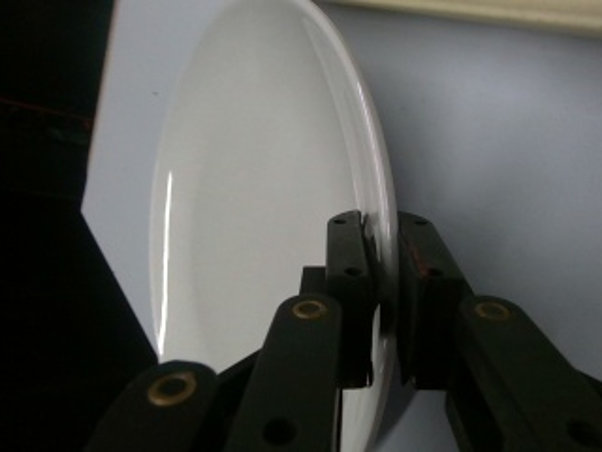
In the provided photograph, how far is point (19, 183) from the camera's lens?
113.9cm

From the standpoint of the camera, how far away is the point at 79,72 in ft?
4.95

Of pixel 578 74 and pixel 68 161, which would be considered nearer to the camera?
pixel 578 74

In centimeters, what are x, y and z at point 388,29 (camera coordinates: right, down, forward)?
(3.1, -7.0, 14.1)

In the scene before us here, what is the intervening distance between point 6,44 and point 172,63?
1.43 meters

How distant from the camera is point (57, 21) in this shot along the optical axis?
1336 millimetres

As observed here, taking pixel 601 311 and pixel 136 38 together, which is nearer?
pixel 601 311

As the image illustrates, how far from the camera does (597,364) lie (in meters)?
0.09

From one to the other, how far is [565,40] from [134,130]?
1.008 ft

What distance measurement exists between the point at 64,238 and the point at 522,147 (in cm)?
133.4

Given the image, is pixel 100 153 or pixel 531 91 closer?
pixel 531 91

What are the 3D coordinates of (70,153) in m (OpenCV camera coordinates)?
(-0.704, -0.223, 1.312)

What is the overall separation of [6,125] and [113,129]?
151.3cm

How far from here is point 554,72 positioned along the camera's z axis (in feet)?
0.32

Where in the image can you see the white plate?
(260, 215)

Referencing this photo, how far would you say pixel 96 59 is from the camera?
1482mm

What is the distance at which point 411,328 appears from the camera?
74mm

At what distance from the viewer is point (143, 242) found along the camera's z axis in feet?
1.01
